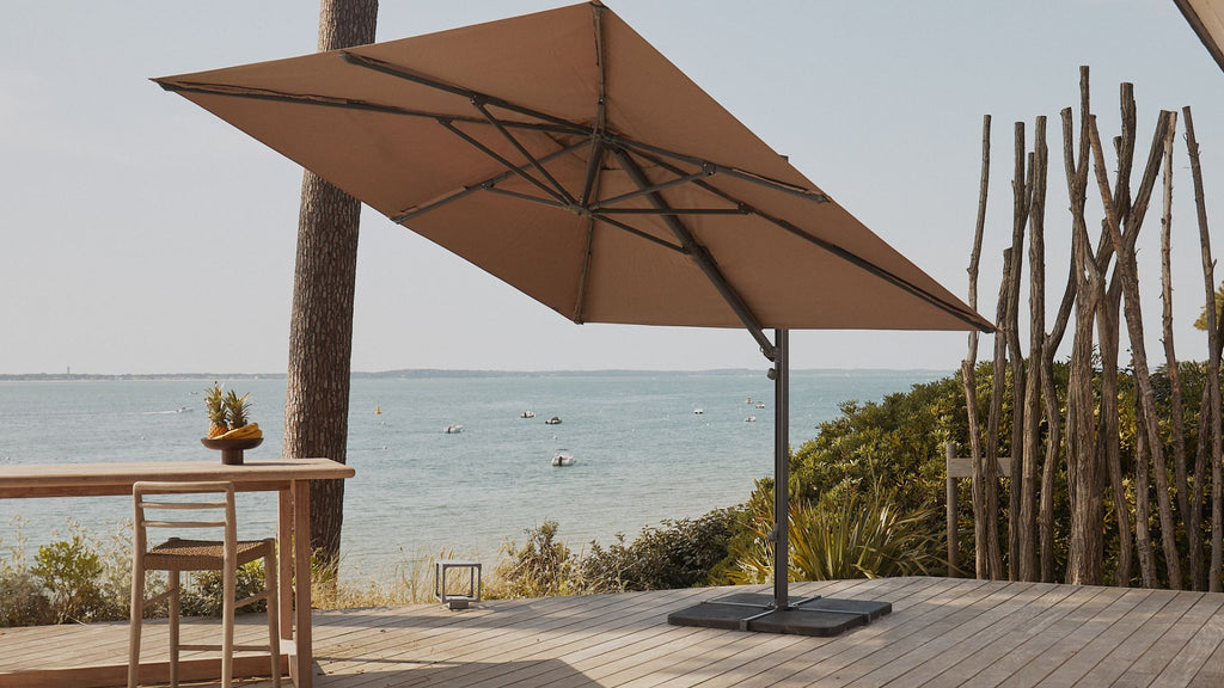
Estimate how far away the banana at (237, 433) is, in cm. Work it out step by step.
Edges: (212, 438), (262, 434)
Real size ≈ 18.5 cm
Size in pixels = sqrt((262 - 212)^2 + (438 - 434)^2) = 50 px
Focal length ≈ 1070 px
Distance = focal length * real size / size in pixels = 1070 * 18.5 / 50 = 395.9 cm
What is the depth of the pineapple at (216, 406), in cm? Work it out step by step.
Edges: (213, 383), (217, 436)
Real size ≈ 20.1 cm
Size in pixels = sqrt((217 - 213)^2 + (436 - 383)^2) = 53 px
Distance = focal length * real size / size in pixels = 1070 * 20.1 / 53 = 405.8 cm
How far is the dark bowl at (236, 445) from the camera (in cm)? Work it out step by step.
Edges: (201, 442), (262, 443)
Real size ≈ 22.1 cm
Size in pixels = sqrt((262 - 201)^2 + (443 - 442)^2) = 61 px
Distance = focal length * real size / size in pixels = 1070 * 22.1 / 61 = 387.7 cm
